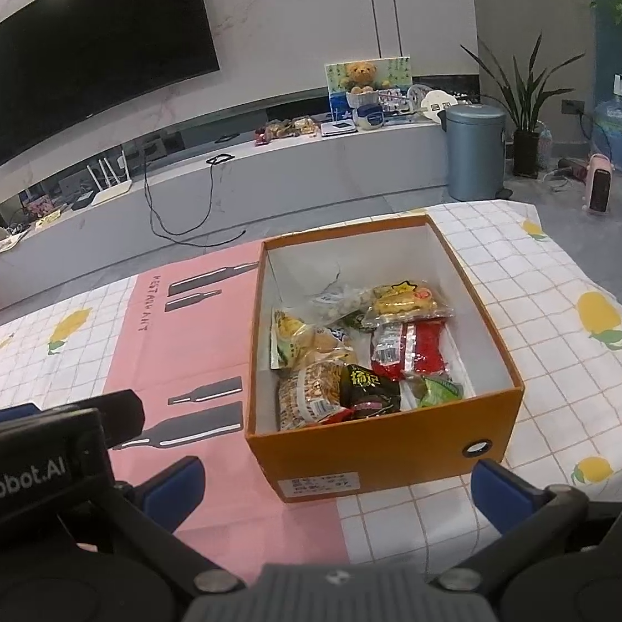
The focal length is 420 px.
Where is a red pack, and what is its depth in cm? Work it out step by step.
Position in the image: (402, 350)
Opposite edges: (371, 354), (439, 347)
Size in pixels = √((439 − 371)² + (354 − 347)²) = 68 px
Real size ≈ 7.4 cm
Depth = focal length × real size ÷ size in pixels = 420 × 7.4 ÷ 68 = 45.7 cm
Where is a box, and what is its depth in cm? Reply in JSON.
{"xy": [433, 443], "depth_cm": 31.9}
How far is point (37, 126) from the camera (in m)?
1.222
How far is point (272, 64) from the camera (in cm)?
139.4
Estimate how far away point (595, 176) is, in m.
1.287
